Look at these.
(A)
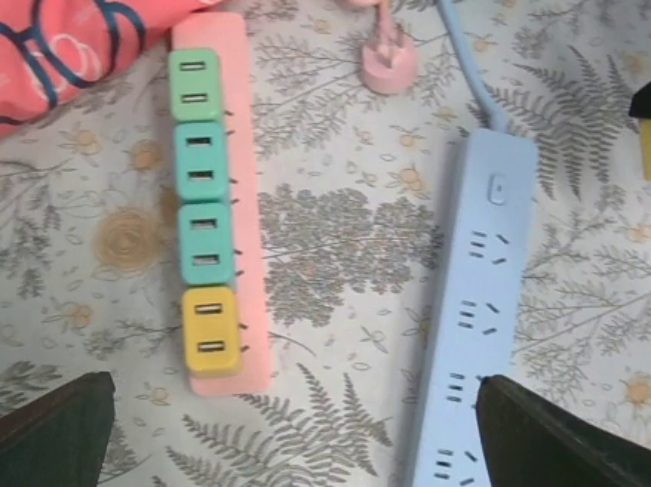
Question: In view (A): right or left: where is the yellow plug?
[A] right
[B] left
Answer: B

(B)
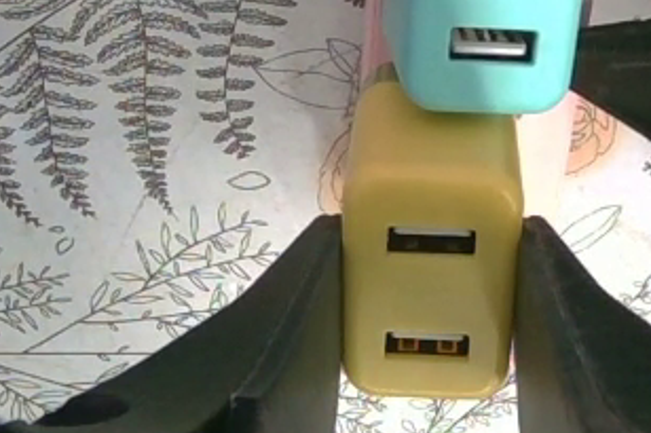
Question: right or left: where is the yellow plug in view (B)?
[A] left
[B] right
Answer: B

